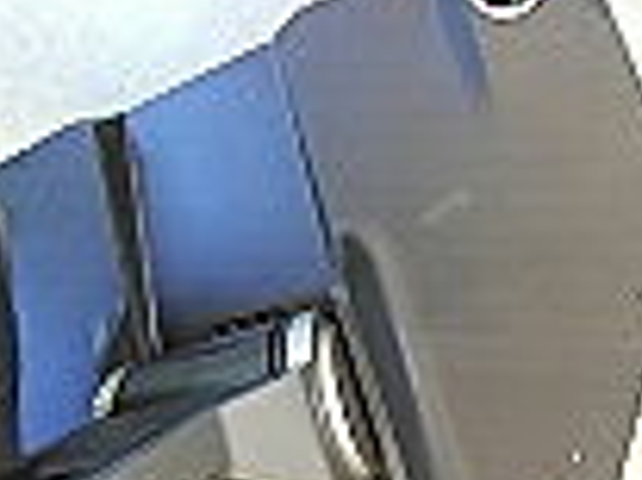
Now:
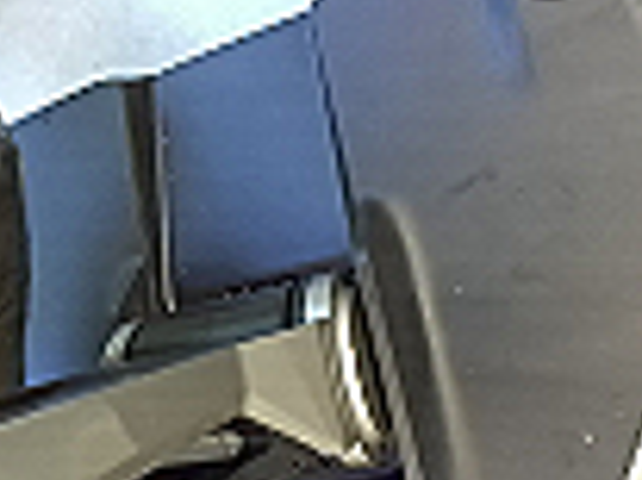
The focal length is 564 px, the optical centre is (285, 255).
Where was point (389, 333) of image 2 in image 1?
[374, 372]
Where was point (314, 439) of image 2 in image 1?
out of view
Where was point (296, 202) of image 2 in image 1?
[274, 241]
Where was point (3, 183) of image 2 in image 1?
out of view
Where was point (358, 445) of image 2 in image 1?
out of view
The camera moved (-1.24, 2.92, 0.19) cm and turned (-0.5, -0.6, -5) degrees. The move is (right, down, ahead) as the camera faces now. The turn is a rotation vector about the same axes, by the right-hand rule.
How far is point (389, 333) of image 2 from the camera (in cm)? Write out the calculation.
In image 1: (374, 372)
Lens distortion: small
Without the rotation = (374, 372) rotated by (0.5, 0.6, 5) degrees = (370, 375)
Parallax in y = 375 − 333 = 42 px
Pixels from centre = 375 − 255 = 120 px
Depth = (focal length × move down − pixels from centre × move ahead) ÷ parallax = (564 × 2.92 − 120 × 0.19) ÷ 42 = (1646.88 − 22.8) ÷ 42 = 1624.08 ÷ 42 = 38.7 cm
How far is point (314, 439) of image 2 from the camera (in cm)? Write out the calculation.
In image 1: out of view, so can't triangulate
Estimated depth ≈ 30.7 cm
